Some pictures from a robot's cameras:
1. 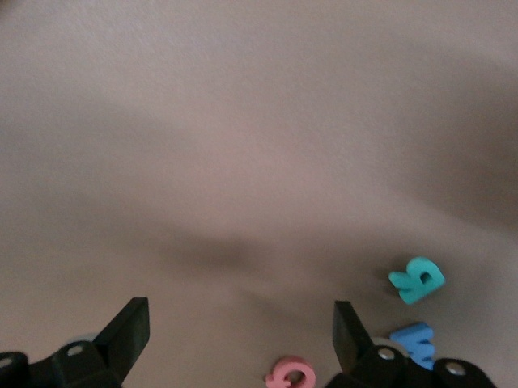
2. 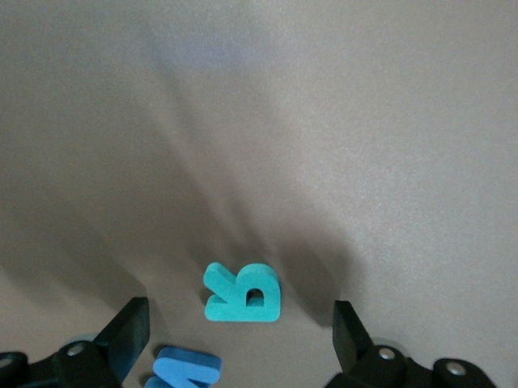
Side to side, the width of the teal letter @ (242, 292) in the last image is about 31mm.
